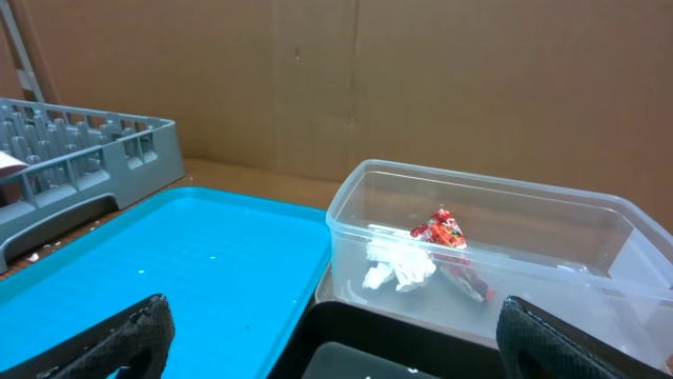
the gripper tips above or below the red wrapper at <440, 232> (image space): below
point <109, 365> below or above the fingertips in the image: below
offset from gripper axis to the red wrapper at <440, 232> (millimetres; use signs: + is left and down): [-129, 153]
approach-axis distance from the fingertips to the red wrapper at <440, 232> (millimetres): 289
